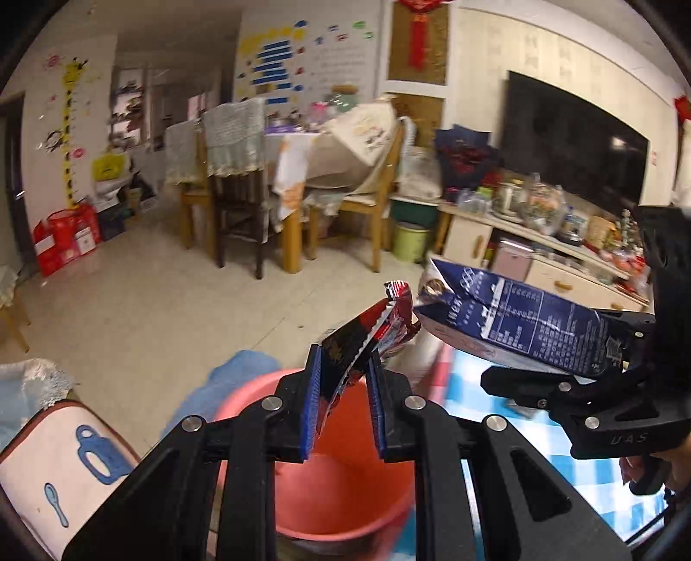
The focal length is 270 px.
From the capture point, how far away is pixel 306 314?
120.3 centimetres

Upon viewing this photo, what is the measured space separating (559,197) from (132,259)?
2.897m

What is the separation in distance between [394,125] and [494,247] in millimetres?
904

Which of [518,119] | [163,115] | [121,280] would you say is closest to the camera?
[518,119]

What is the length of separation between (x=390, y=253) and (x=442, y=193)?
54.2cm

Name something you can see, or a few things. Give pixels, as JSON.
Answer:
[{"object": "round pink plastic basin", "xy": [341, 488]}, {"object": "blue-and-white checked cloth", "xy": [541, 447]}, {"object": "crumpled red-and-black foil snack wrapper", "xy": [367, 341]}]

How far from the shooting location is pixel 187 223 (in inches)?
64.41

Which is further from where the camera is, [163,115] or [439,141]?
[163,115]

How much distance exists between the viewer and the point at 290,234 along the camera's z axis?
1.365 metres

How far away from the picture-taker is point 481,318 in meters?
0.118

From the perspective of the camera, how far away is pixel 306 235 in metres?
1.643

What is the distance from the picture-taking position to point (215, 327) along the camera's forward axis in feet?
3.475

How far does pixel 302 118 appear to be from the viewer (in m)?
1.308

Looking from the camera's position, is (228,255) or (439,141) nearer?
(439,141)

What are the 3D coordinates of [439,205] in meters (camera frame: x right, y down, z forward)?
(0.538, -0.468, 1.435)

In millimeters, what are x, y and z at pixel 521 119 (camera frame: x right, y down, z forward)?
(1084, -1031, 1142)

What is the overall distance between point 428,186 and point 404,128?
481 millimetres

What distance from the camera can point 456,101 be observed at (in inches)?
51.82
